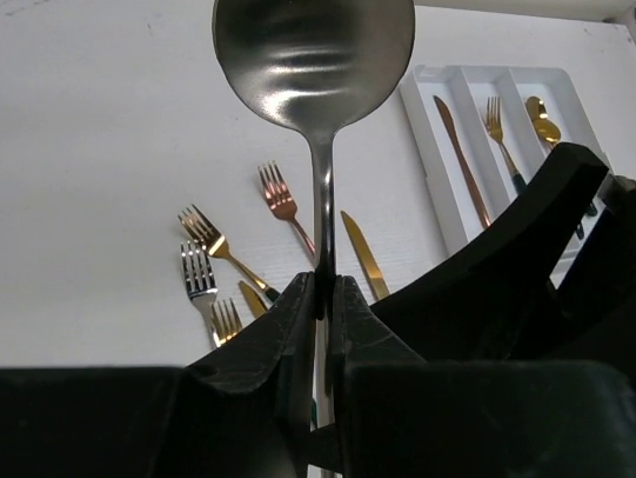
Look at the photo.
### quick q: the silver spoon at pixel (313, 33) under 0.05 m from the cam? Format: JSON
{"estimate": false}

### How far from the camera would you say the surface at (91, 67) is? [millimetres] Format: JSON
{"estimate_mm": 474}

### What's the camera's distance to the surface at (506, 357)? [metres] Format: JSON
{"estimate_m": 0.178}

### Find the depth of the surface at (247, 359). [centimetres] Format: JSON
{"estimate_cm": 8.1}

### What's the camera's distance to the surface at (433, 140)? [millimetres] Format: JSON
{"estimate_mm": 527}

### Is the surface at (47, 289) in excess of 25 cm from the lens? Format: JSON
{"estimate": true}

